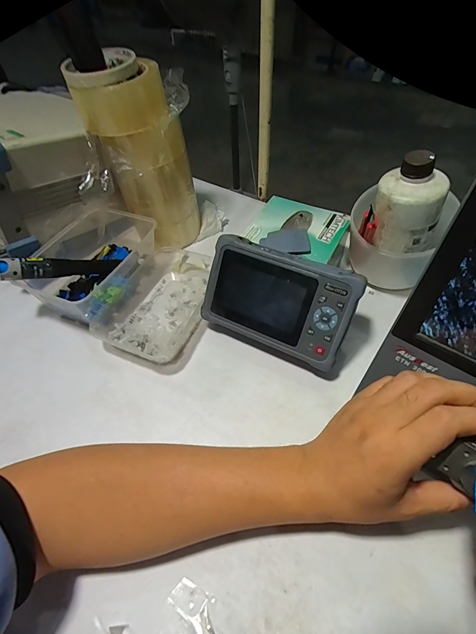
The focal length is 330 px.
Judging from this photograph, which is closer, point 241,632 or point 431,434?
point 431,434

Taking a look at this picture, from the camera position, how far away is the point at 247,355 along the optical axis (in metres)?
0.401

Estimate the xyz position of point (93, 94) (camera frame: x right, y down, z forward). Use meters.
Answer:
(-0.162, -0.250, 0.366)

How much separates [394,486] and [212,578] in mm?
169

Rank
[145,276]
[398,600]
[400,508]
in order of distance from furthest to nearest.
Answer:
[145,276] → [398,600] → [400,508]

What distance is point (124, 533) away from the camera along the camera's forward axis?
0.240 m

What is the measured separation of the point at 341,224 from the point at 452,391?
10.75 inches

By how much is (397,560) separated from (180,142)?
1.662 ft

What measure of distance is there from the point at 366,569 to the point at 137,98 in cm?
53.3

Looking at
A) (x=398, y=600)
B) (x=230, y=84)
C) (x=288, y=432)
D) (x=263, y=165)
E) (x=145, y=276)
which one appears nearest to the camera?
(x=398, y=600)

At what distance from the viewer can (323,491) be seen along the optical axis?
24.7cm

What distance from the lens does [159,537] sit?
0.248m

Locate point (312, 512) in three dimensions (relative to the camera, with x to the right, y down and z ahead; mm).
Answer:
(57, 150, 250)

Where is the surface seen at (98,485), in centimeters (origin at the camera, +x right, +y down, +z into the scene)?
(-10.5, 12.7, 24.5)

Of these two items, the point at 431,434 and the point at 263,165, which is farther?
the point at 263,165

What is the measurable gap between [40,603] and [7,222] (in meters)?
0.400

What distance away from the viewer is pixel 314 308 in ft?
1.131

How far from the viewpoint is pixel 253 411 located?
1.159 feet

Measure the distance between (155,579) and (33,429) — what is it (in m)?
0.202

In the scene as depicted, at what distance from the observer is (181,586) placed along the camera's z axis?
265mm

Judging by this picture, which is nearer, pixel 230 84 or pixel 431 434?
pixel 431 434

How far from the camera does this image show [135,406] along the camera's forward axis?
36.2cm

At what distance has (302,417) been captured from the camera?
35.1 cm
